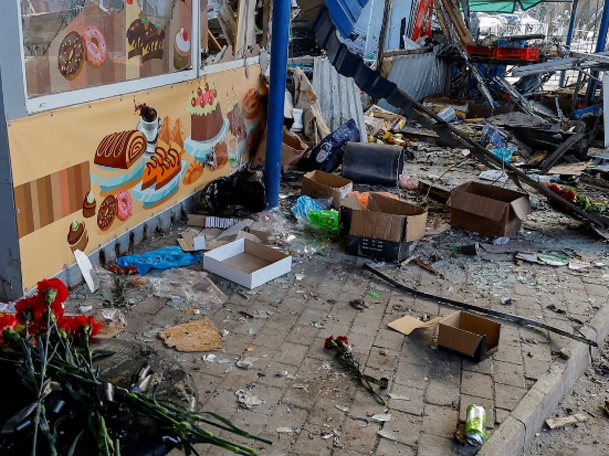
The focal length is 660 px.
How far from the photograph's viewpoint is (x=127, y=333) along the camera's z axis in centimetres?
382

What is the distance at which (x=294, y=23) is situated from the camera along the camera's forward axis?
51.0 ft

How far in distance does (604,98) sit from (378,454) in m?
6.66

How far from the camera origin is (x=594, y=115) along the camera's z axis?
970 centimetres

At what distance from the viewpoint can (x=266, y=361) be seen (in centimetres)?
363

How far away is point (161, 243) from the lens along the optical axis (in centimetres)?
538

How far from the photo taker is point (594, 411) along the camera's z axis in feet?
12.2

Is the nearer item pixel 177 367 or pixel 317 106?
pixel 177 367

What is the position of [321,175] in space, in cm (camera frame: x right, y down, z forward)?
(16, -56, 708)

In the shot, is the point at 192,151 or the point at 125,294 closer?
the point at 125,294

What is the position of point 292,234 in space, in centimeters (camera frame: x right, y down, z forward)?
(-12, 6, 588)

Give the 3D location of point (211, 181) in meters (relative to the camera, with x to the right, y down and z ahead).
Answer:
(-0.95, -0.47, 6.61)

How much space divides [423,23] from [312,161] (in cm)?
1291

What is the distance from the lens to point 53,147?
3882mm

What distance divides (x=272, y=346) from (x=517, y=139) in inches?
299

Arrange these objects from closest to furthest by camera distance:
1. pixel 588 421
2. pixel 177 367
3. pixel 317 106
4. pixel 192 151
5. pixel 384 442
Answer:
1. pixel 177 367
2. pixel 384 442
3. pixel 588 421
4. pixel 192 151
5. pixel 317 106

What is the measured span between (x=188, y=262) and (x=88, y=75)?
61.0 inches

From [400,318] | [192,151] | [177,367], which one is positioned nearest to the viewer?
[177,367]

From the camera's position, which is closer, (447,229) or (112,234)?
(112,234)

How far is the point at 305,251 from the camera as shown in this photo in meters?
5.48

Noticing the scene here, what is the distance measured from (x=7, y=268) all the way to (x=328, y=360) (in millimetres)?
1971

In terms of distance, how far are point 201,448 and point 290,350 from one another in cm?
102

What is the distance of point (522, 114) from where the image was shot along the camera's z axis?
1232cm
